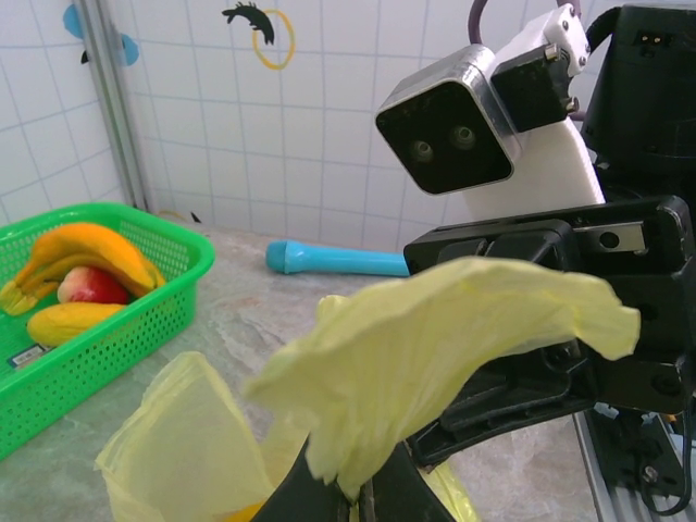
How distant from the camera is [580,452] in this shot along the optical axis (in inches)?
15.72

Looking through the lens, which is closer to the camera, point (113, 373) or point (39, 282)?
point (113, 373)

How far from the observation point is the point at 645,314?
138mm

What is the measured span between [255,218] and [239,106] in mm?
203

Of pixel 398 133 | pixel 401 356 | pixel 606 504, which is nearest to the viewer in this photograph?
pixel 401 356

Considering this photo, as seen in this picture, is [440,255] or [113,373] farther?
[113,373]

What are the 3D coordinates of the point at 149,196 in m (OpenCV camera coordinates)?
(-0.384, -0.130, 0.825)

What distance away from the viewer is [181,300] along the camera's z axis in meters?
0.481

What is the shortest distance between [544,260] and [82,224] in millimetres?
535

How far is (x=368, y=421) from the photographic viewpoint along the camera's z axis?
7.7cm

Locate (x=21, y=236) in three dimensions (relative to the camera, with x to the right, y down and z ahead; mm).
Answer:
(-403, -33, 522)

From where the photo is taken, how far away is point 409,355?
0.079 metres

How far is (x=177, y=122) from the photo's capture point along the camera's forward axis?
2.420 ft

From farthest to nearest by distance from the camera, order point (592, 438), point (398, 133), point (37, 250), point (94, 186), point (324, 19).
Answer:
point (94, 186) > point (324, 19) > point (37, 250) > point (592, 438) > point (398, 133)

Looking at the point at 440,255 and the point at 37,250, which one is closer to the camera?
the point at 440,255

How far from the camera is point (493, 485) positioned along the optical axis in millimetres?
370

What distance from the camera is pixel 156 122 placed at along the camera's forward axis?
74.7cm

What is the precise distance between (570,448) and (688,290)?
1.111 ft

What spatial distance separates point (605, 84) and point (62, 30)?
74.3 cm

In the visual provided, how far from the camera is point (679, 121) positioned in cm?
16.9

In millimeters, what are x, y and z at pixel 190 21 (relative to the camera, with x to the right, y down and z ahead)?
(-239, -370, 646)

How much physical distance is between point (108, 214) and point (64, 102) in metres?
0.224

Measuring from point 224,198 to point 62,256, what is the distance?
0.326m
